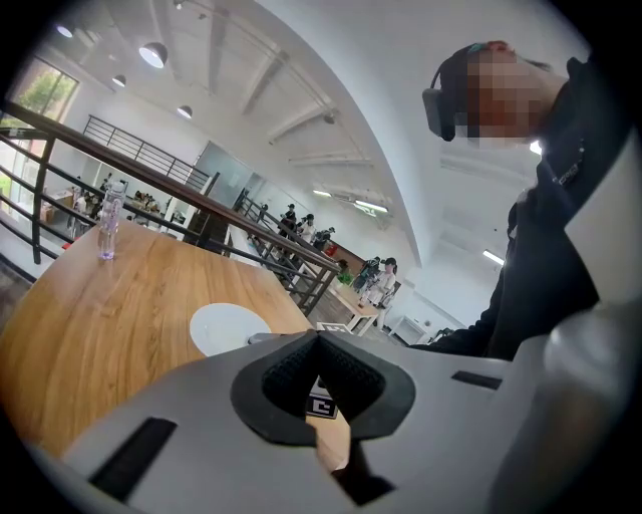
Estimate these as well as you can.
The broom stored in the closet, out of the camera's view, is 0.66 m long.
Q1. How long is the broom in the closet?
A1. 0.66 m

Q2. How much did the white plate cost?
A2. Can't tell from the photo.

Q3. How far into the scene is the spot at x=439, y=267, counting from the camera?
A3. About 3.42 meters.

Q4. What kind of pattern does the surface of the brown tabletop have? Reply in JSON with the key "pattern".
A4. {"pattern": "wood grain"}

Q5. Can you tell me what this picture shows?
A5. A gripper reaches over a wooden table holding a white plate and a clear bottle, with a person in dark clothing and a cap standing at the right and more people in a large white-walled room beyond a railing.

